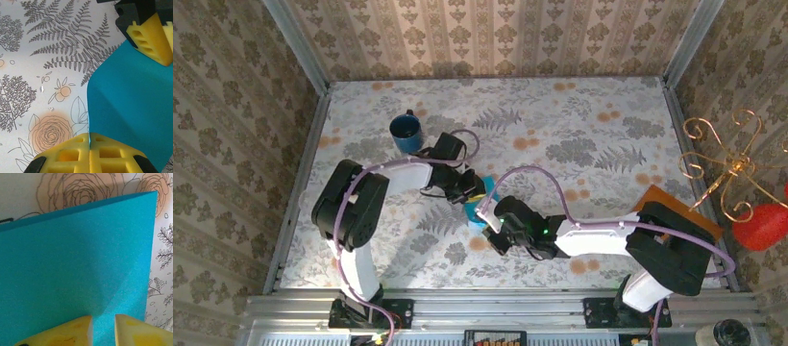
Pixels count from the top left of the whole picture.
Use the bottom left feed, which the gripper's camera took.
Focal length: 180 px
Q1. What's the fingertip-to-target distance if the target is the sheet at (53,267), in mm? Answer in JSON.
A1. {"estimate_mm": 44}

